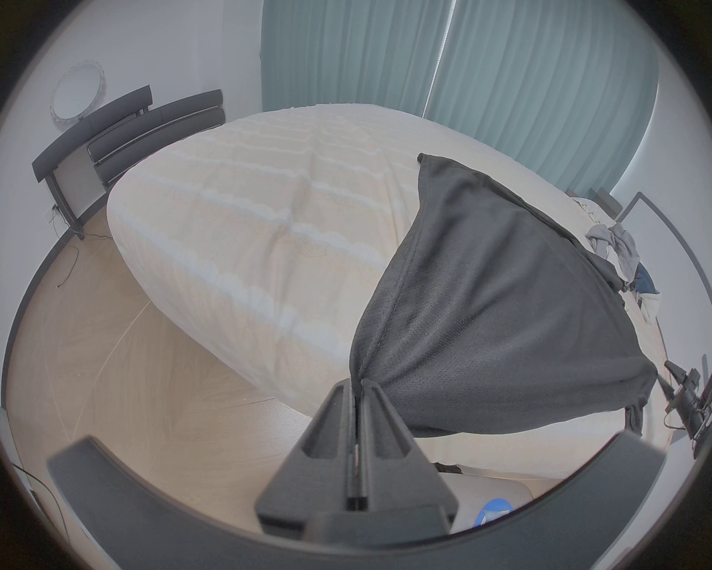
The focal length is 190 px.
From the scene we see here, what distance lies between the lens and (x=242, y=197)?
17.7 centimetres

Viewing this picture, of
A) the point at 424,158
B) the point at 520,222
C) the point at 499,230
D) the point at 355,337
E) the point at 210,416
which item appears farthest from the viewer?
the point at 210,416

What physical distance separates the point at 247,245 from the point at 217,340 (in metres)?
0.090

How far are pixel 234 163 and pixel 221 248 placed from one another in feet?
0.592

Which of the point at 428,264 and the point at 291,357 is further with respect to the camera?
the point at 428,264

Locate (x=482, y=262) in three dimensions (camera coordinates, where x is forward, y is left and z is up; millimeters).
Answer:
(153, -114, 21)

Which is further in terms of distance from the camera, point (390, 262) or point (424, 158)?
point (424, 158)

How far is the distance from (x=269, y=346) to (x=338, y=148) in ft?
1.049

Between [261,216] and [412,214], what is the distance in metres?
0.154

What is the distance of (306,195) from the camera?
7.48 inches

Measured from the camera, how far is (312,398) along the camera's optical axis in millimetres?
121

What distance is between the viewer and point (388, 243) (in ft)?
0.544

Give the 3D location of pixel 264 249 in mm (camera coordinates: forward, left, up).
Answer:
(144, 72, 29)

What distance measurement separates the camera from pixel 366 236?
168mm

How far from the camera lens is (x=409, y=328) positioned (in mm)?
116

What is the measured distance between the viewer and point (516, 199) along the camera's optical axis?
10.94 inches

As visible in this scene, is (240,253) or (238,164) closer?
(240,253)

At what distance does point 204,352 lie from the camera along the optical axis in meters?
0.450

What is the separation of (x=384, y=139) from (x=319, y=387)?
479 mm

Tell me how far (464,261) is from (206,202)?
0.266m

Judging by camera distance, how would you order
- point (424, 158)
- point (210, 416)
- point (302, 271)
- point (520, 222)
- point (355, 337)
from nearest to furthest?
1. point (355, 337)
2. point (302, 271)
3. point (520, 222)
4. point (424, 158)
5. point (210, 416)

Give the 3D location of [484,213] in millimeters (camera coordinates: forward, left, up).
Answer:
(210, -167, 92)

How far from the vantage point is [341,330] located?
120 mm
